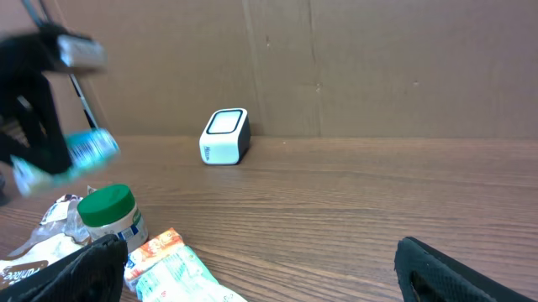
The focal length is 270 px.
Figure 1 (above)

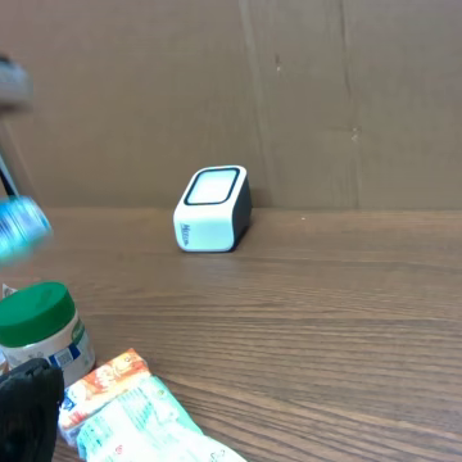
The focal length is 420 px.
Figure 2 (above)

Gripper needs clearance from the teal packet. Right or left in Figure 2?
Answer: right
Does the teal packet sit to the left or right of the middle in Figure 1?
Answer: left
